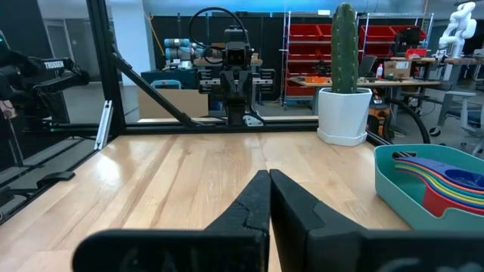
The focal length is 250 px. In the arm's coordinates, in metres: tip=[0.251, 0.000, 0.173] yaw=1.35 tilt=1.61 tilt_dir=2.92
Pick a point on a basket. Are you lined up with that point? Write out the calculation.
Basket: at (402, 193)
Spot straight below the gripper: below the image
Error right in the image ~ 0.214 m
Error up in the image ~ 0.212 m
Image right, in the arm's axes = (cos(yaw), sin(yaw)) = (cos(1.35), sin(1.35)) = (0.219, 0.976)
Image up, in the arm's axes = (-sin(yaw), cos(yaw)) = (-0.976, 0.219)
Move = error right * image right + error up * image up = 0.214 * (0.219, 0.976) + 0.212 * (-0.976, 0.219) = (-0.160, 0.255) m
New position = tip + move = (0.251, 0.000) + (-0.160, 0.255) = (0.091, 0.255) m
Distance to move = sqrt((-0.160)**2 + 0.255**2) = 0.301 m
Lined up (within 0.02 m)? 0.301 >= 0.02, so no
